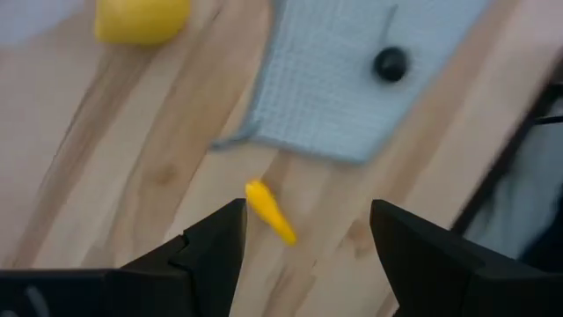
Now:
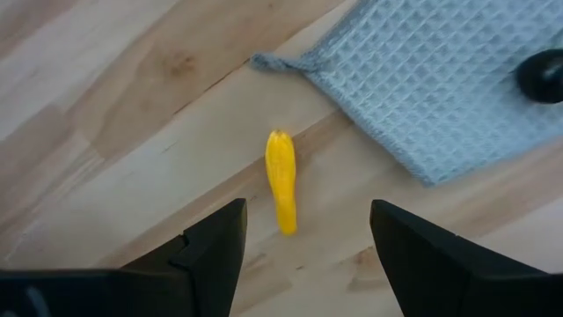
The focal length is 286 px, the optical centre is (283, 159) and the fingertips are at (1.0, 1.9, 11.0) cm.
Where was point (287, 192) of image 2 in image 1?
[276, 217]
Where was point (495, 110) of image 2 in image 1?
[375, 97]
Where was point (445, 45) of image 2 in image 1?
[321, 77]
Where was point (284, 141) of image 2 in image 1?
[256, 185]
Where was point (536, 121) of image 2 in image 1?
[400, 90]
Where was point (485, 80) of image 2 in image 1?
[357, 83]
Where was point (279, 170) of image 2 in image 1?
[263, 205]
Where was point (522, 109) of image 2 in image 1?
[389, 89]
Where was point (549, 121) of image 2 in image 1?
[409, 86]
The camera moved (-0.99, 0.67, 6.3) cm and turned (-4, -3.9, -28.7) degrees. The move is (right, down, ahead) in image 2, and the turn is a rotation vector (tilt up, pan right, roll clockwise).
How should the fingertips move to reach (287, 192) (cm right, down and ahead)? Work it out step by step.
Same point in image 1: (276, 217)
Lens distortion: small
With the camera's turn undone = (276, 217) rotated by (4, 3.9, 28.7) degrees = (273, 192)
Disparity in x = 273 - 287 = -14 px
Pixels from centre = 273 - 283 = -10 px
Depth = (focal length * move right - pixels from centre * move ahead) / disparity = (286 * (-0.99) - (-10) * 6.3) / (-14) = (-283.14 - (-63)) / (-14) = -220.14 / (-14) = 15.7 cm
Right of the camera = (x - centre x) * depth / focal length = (287 - 283) * 15.7 / 286 = 0.2 cm
Down from the camera = (y - centre y) * depth / focal length = (192 - 159) * 15.7 / 286 = 1.8 cm
From the fingertips = (right, down, depth) - fingertips = (0.2, 1.8, 15.7) - (1.0, 1.9, 11.0) = (-0.8, -0.1, 4.7) cm
Is that point where the fingertips would close? no
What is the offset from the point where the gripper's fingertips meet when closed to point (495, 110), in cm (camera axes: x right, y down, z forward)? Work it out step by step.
Same point in image 1: (375, 97)
Lens distortion: small
With the camera's turn undone = (375, 97) rotated by (4, 3.9, 28.7) degrees = (422, 134)
Disparity in x = 422 - 495 = -73 px
Pixels from centre = 422 - 283 = 139 px
Depth = (focal length * move right - pixels from centre * move ahead) / disparity = (286 * (-0.99) - 139 * 6.3) / (-73) = (-283.14 - 875.7) / (-73) = -1158.84 / (-73) = 15.9 cm
Right of the camera ≈ 12.0 cm
Down from the camera ≈ -2.8 cm
From the fingertips = (right, down, depth) - fingertips = (12.0, -2.8, 15.9) - (1.0, 1.9, 11.0) = (11.0, -4.7, 4.9) cm
Is that point where the fingertips would close? no
